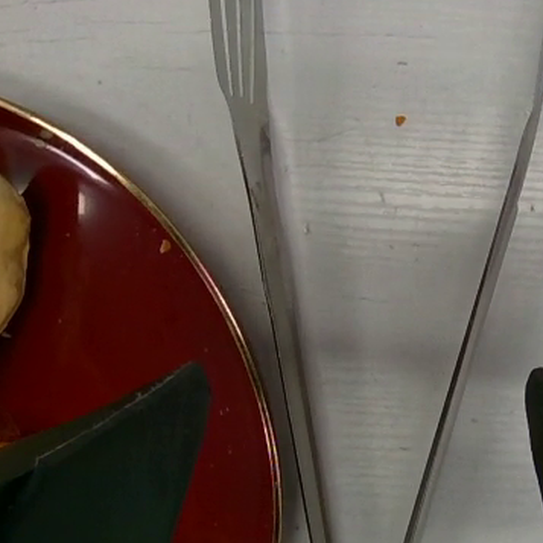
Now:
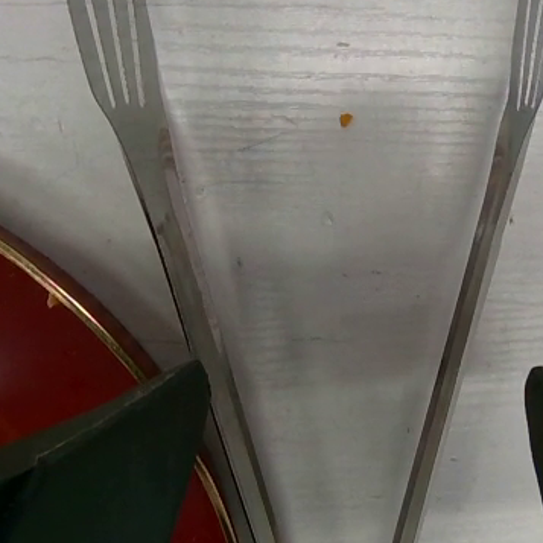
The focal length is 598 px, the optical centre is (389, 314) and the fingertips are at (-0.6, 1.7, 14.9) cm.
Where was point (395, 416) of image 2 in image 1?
[425, 375]
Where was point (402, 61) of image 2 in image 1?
[447, 77]
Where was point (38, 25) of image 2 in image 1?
[186, 45]
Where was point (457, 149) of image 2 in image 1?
[488, 147]
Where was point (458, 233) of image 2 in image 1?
[486, 216]
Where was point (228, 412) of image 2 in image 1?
[289, 352]
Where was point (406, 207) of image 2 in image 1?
[444, 192]
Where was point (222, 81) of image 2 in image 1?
[311, 89]
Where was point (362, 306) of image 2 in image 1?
[404, 273]
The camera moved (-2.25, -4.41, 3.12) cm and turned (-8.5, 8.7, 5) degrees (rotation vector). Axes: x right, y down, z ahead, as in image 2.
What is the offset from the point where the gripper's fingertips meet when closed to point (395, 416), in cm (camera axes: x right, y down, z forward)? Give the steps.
In image 1: (425, 375)
Lens distortion: small
With the camera's turn undone = (425, 375) rotated by (8.5, -8.7, -5) degrees = (335, 287)
Disparity in y = 287 - 416 = -129 px
Pixels from centre = 287 - 314 = -27 px
Depth = (focal length * move down - pixels from centre * move ahead) / disparity = (598 * (-4.41) - (-27) * 3.12) / (-129) = (-2637.18 - (-84.24)) / (-129) = -2552.94 / (-129) = 19.8 cm
Right of the camera = (x - centre x) * depth / focal length = (395 - 389) * 19.8 / 598 = 0.2 cm
Down from the camera = (y - centre y) * depth / focal length = (416 - 314) * 19.8 / 598 = 3.4 cm
From the fingertips = (right, down, depth) - fingertips = (0.2, 3.4, 19.8) - (-0.6, 1.7, 14.9) = (0.8, 1.7, 4.9) cm
Between the fingers? no
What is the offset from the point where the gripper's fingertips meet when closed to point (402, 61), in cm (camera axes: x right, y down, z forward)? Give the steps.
In image 1: (447, 77)
Lens distortion: small
With the camera's turn undone = (447, 77) rotated by (8.5, -8.7, -5) degrees = (330, -33)
Disparity in y = -33 - 61 = -94 px
Pixels from centre = -33 - 314 = -347 px
Depth = (focal length * move down - pixels from centre * move ahead) / disparity = (598 * (-4.41) - (-347) * 3.12) / (-94) = (-2637.18 - (-1082.64)) / (-94) = -1554.54 / (-94) = 16.5 cm
Right of the camera = (x - centre x) * depth / focal length = (402 - 389) * 16.5 / 598 = 0.4 cm
Down from the camera = (y - centre y) * depth / focal length = (61 - 314) * 16.5 / 598 = -7.0 cm
From the fingertips = (right, down, depth) - fingertips = (0.4, -7.0, 16.5) - (-0.6, 1.7, 14.9) = (1.0, -8.7, 1.6) cm
Between the fingers? no
